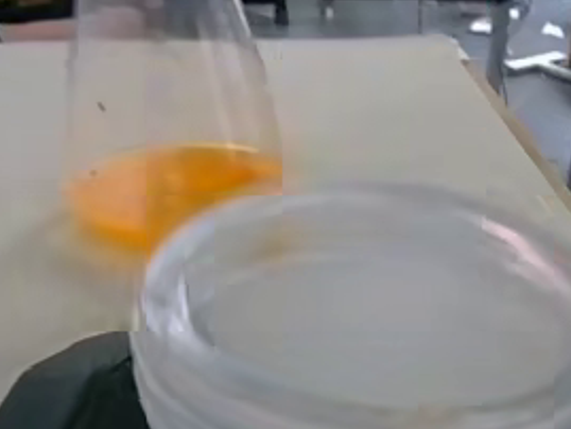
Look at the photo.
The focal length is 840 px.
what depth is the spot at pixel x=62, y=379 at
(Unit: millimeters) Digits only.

79

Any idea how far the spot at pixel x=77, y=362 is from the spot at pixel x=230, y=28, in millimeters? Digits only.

241

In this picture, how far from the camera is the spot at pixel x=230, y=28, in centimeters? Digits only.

31.1

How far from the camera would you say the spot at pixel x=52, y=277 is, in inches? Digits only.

13.5

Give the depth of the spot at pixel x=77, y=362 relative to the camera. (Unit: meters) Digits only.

0.083

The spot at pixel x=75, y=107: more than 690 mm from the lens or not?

no

